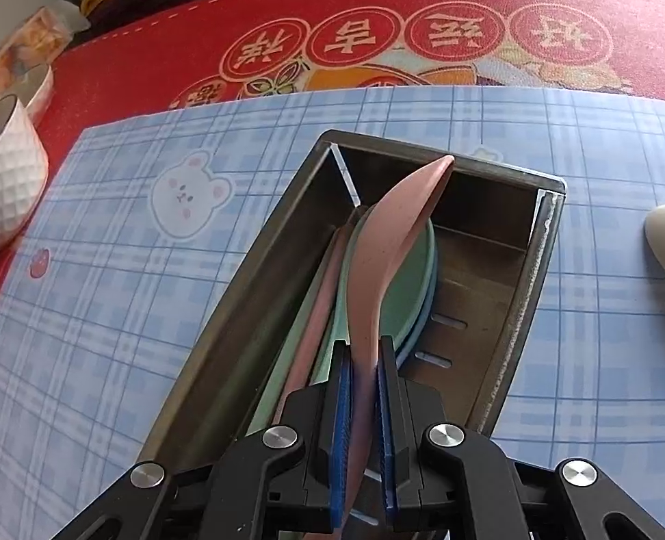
The difference in camera distance, the spot at pixel (152, 233) minus the spot at pixel (245, 374), is seven centimetres.
Between the spot at pixel (200, 75) and the pink spoon at (395, 237), the distance is twenty-seven centimetres.
The metal tray at (512, 339) has a depth from the camera of eleven centimetres.
Relative to the camera, the spot at pixel (56, 469) sits at a depth of seventeen centimetres.
The difference in camera distance, the spot at pixel (200, 75) minus the spot at pixel (283, 168), is eight centimetres.
Measured from the camera, the farther of the pink spoon at (395, 237) and the spot at pixel (648, 293) is the spot at pixel (648, 293).
